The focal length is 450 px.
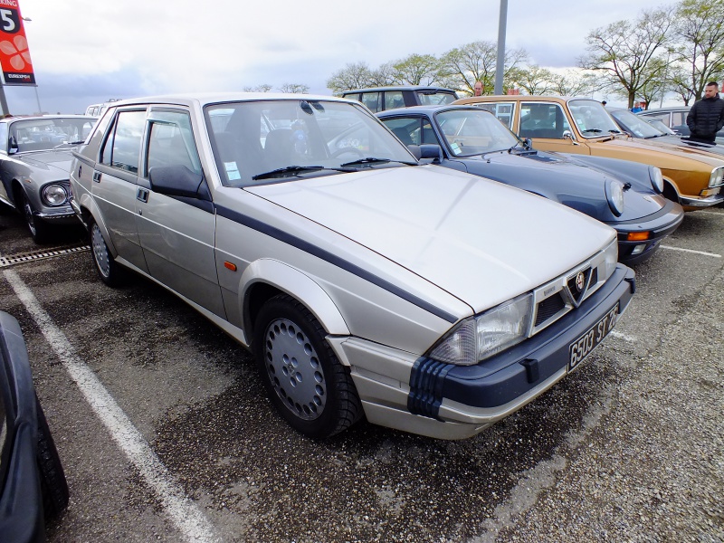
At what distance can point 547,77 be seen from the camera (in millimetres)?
37656

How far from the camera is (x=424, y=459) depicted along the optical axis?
2.05 metres

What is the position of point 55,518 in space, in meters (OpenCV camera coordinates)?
(-1.21, 0.97, 1.77)

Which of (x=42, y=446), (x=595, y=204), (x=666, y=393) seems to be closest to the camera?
(x=42, y=446)

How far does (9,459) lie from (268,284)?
3.71ft

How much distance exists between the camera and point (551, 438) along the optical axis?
7.06 feet

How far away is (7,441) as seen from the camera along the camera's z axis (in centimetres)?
120

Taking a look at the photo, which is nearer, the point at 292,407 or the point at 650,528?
the point at 650,528

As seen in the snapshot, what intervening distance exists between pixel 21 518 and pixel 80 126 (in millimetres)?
7204

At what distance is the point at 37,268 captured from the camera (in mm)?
4754

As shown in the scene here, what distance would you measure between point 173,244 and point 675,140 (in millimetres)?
7368

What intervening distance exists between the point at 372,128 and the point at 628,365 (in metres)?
2.28

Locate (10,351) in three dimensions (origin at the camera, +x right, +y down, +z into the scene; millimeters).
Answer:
(-1226, 279, 1569)

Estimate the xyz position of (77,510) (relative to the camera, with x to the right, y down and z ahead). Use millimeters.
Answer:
(-1147, 965, 1814)

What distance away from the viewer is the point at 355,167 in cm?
275

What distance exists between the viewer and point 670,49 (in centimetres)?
2962

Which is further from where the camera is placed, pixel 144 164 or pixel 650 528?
pixel 144 164

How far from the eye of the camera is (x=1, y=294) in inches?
160

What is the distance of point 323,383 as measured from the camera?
1.97m

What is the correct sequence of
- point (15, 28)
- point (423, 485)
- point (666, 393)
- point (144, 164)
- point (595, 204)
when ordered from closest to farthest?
point (423, 485) → point (666, 393) → point (144, 164) → point (595, 204) → point (15, 28)

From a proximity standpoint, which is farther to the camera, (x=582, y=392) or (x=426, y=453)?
(x=582, y=392)

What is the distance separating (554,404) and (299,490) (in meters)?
1.39

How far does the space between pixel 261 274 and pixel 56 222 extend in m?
4.41
